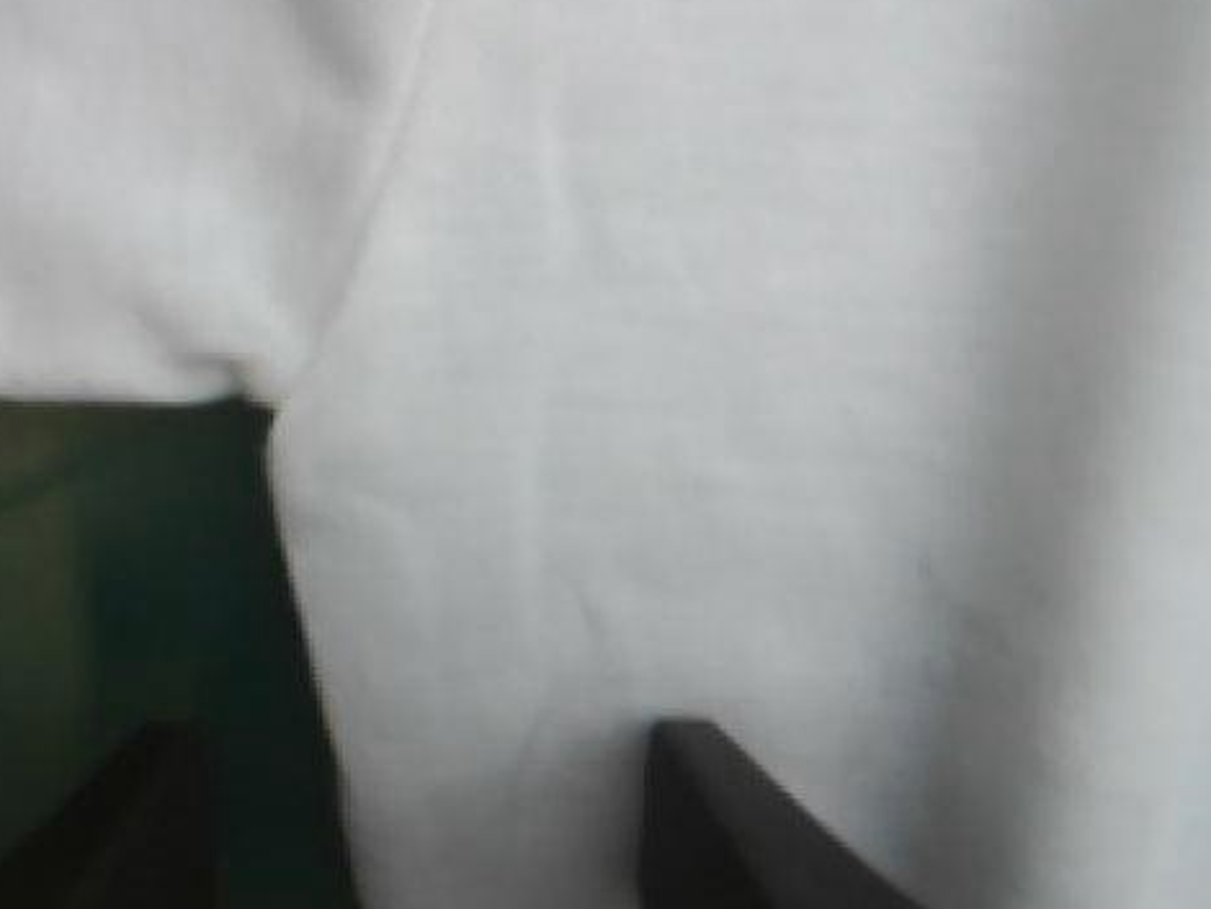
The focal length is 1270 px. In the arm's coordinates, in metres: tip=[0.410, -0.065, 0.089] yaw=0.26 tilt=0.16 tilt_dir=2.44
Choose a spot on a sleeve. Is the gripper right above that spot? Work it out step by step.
Sleeve: pixel (27, 158)
Spot straight below the gripper: (444, 791)
Offset right in the picture ≈ -0.034 m
Offset up in the picture ≈ 0.061 m
Picture right, in the arm's axes = (cos(yaw), sin(yaw)) = (cos(0.26), sin(0.26)) = (0.966, 0.257)
Picture up, in the arm's axes = (-sin(yaw), cos(yaw)) = (-0.257, 0.966)
Move = offset right · picture right + offset up · picture up = -0.034 · (0.966, 0.257) + 0.061 · (-0.257, 0.966) = (-0.049, 0.050) m
New position = tip + move = (0.410, -0.065) + (-0.049, 0.050) = (0.361, -0.015) m
Length of the move = √((-0.049)² + 0.050²) = 0.070 m
Lined up (within 0.02 m)? 0.070 ≥ 0.02, so no
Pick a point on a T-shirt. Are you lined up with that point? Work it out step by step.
T-shirt: pixel (735, 307)
Spot straight below the gripper: (444, 791)
Offset right in the picture ≈ 0.027 m
Offset up in the picture ≈ 0.046 m
Picture right, in the arm's axes = (cos(yaw), sin(yaw)) = (cos(0.26), sin(0.26)) = (0.966, 0.257)
Picture up, in the arm's axes = (-sin(yaw), cos(yaw)) = (-0.257, 0.966)
Move = offset right · picture right + offset up · picture up = 0.027 · (0.966, 0.257) + 0.046 · (-0.257, 0.966) = (0.014, 0.051) m
New position = tip + move = (0.410, -0.065) + (0.014, 0.051) = (0.424, -0.014) m
Length of the move = √(0.014² + 0.051²) = 0.053 m
Lined up (within 0.02 m)? 0.053 ≥ 0.02, so no
